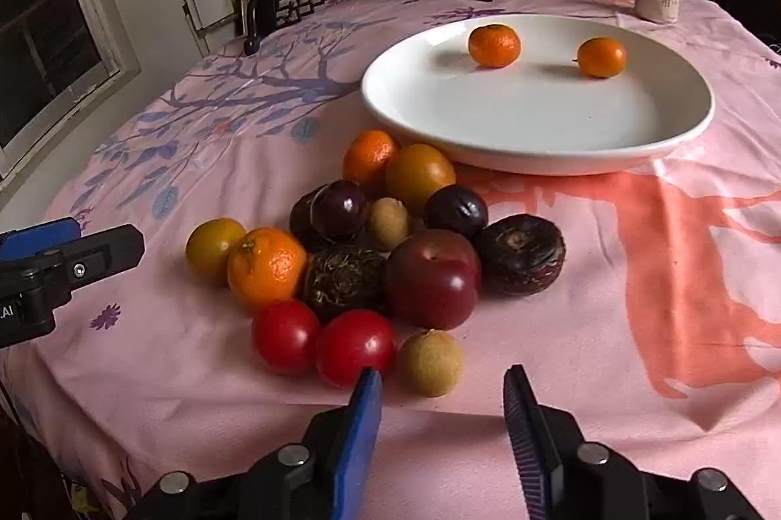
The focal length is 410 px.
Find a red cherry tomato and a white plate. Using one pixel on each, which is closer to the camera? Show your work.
Red cherry tomato: at (358, 339), depth ≈ 14.5 cm
White plate: at (535, 115), depth ≈ 26.2 cm
Compare the depths: 14.5 < 26.2
Closer: red cherry tomato
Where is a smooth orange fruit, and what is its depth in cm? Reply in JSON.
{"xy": [267, 262], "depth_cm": 16.9}
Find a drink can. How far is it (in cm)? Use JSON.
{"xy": [657, 1], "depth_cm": 39.7}
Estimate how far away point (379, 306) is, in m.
0.167
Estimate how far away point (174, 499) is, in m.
0.058
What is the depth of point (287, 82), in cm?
38.0
